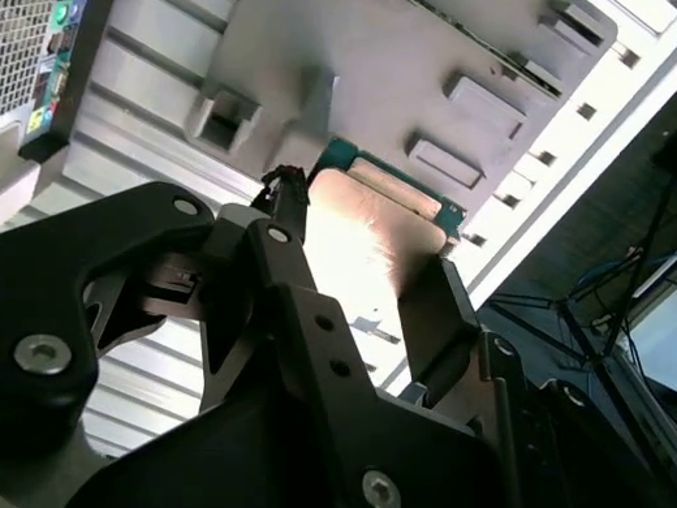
Operator: So how much further back is the cpu at x=367, y=225 than the surface at x=82, y=297, then? No need to be exact.
Robot: 7cm.
Operator: Tell me the distance from the viewpoint to the surface at x=305, y=134. No need to be exact.
Robot: 22cm.
Operator: Which is closest to the camera between the surface at x=583, y=311 and the surface at x=455, y=276?
Robot: The surface at x=455, y=276.
Operator: Which of the surface at x=540, y=360 and the surface at x=136, y=466 is the camera farther from?
Robot: The surface at x=540, y=360.
Operator: What's the camera's distance to the surface at x=264, y=41? No need to be exact.
Robot: 34cm.
Operator: how far apart the surface at x=583, y=311 and the cpu at x=367, y=225
No need to be exact.
Robot: 142cm.
Operator: Between the surface at x=305, y=134 and the surface at x=136, y=466, what's the distance? No need to be exact.
Robot: 18cm.
